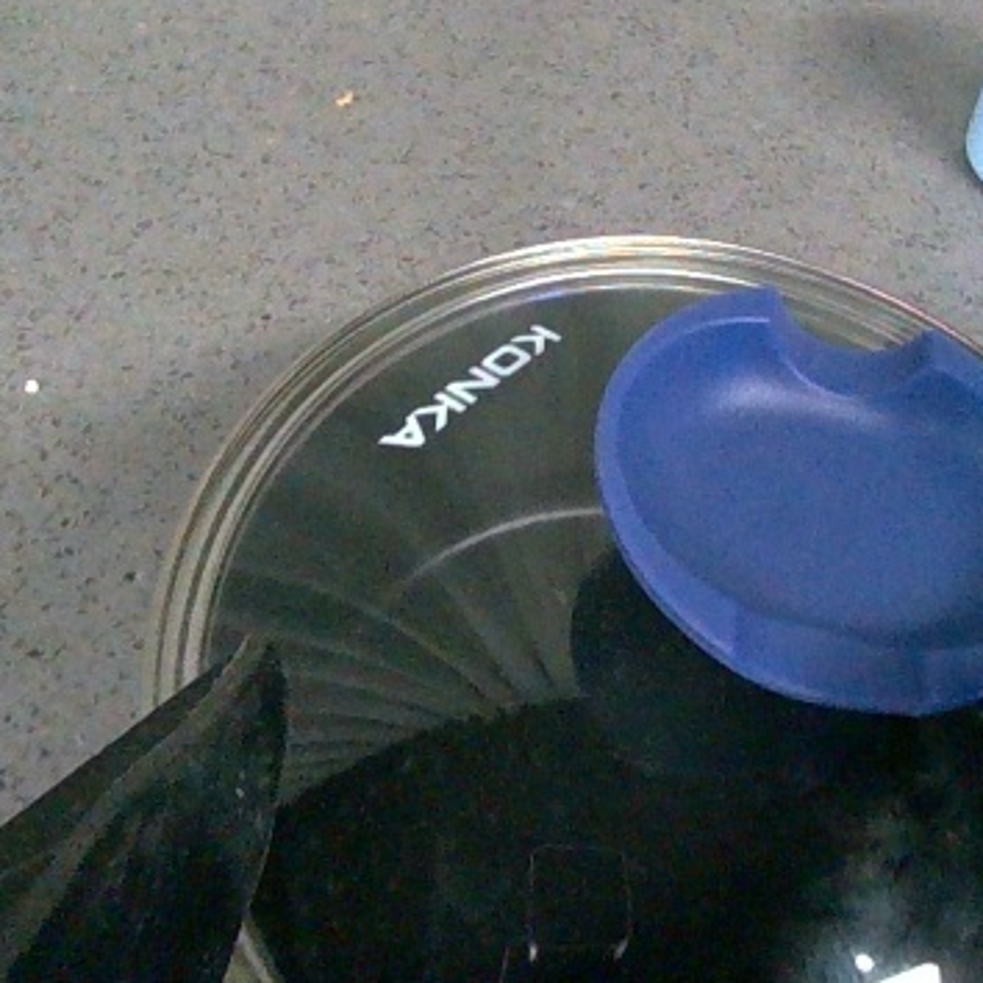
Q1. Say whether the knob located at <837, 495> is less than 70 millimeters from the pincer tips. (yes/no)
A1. yes

